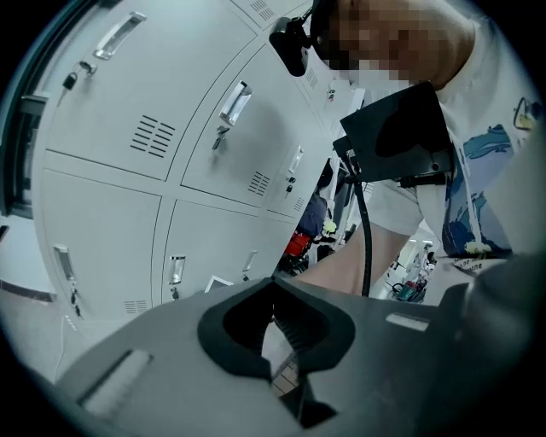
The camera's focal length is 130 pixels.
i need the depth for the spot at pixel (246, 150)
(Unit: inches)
approx. 12.0 inches
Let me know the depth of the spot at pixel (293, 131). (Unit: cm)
approx. 38.2 centimeters
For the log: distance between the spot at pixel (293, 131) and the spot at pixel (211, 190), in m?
approx. 0.329 meters
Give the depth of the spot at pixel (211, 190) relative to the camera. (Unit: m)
approx. 0.286 meters
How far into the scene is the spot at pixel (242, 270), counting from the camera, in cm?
approx. 50.8 centimeters
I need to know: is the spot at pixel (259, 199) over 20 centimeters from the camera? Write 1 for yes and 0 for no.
1
